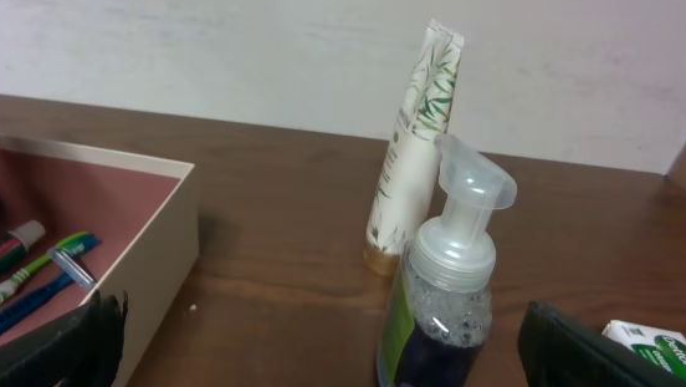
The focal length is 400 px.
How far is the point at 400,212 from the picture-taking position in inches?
12.92

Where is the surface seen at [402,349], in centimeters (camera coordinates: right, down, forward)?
(3.1, 8.2, 21.7)

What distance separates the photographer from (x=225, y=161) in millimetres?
498

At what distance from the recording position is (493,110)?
593mm

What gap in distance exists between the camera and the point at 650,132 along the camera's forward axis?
615mm

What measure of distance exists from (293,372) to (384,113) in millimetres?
410

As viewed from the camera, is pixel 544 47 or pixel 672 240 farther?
pixel 544 47

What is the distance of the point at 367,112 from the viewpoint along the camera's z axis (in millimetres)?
591

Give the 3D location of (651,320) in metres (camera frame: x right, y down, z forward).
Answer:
(0.266, 0.109, 0.365)

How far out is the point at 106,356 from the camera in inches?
3.44

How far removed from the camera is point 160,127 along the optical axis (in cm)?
54.7

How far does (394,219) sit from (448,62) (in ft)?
0.42

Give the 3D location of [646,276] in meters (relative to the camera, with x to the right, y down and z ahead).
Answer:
(0.301, 0.083, 0.417)

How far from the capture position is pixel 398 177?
1.032 ft

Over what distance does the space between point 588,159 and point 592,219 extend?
0.18m

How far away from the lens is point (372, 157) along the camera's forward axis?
56.2cm

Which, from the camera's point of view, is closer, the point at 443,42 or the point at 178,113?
the point at 443,42

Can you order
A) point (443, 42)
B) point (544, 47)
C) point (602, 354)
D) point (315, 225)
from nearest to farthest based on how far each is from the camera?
point (602, 354) < point (443, 42) < point (315, 225) < point (544, 47)

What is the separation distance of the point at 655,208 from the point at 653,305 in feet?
0.74

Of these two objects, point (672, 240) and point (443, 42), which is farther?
point (672, 240)

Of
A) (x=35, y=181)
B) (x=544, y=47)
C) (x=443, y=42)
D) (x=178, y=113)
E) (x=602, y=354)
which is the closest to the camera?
(x=602, y=354)

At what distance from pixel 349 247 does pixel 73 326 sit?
0.32 metres

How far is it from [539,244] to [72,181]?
45.1 centimetres
